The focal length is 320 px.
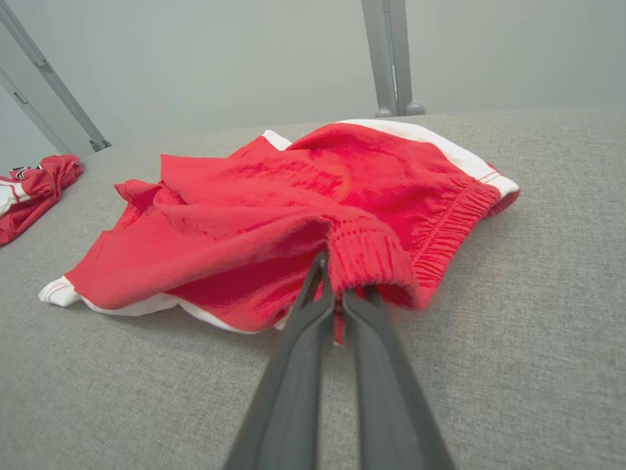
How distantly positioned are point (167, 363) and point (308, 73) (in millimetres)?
634

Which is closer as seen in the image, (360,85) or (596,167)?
(596,167)

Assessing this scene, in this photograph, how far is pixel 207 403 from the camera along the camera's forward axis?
0.179 metres

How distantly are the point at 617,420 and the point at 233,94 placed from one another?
84.3cm

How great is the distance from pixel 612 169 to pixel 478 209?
13.0 cm

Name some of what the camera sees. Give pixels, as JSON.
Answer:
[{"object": "waistband", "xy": [366, 258]}]

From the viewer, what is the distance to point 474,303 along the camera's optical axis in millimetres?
171

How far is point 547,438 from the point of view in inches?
4.93

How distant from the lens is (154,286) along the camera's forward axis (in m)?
0.202

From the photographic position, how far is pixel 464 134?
298 mm

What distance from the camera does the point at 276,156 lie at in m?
0.271

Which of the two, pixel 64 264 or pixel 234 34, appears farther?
pixel 234 34

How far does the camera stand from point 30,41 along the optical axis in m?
0.919

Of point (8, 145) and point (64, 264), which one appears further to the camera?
point (8, 145)

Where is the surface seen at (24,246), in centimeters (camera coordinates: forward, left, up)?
(38.6, 34.0, -1.3)

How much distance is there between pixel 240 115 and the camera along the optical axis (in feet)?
2.700

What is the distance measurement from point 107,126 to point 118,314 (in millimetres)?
1064

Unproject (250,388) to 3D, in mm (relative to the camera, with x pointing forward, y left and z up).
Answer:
(177, 34, -84)
